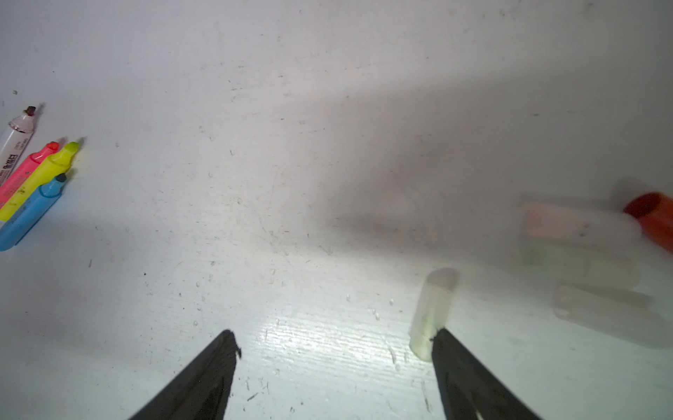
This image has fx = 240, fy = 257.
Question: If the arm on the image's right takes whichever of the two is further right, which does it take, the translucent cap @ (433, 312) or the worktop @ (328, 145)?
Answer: the translucent cap

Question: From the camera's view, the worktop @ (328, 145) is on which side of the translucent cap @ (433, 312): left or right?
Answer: left

